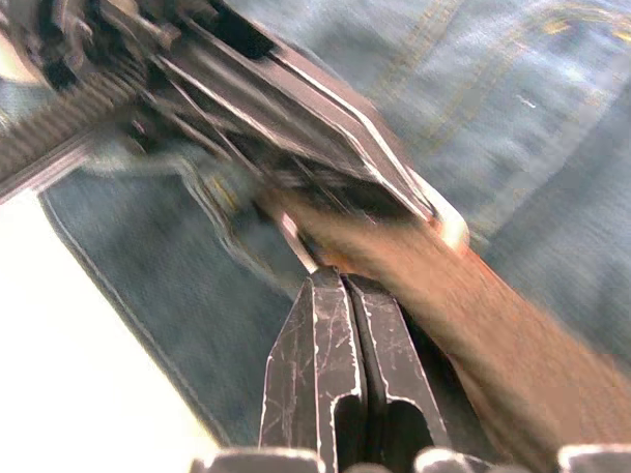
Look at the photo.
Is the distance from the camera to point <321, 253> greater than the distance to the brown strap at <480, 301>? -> yep
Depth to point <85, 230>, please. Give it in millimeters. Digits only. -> 150
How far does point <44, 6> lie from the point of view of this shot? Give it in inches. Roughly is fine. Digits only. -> 4
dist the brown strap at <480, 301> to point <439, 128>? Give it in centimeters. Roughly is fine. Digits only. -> 8
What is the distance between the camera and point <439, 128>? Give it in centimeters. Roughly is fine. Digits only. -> 15
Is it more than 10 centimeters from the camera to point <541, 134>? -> yep
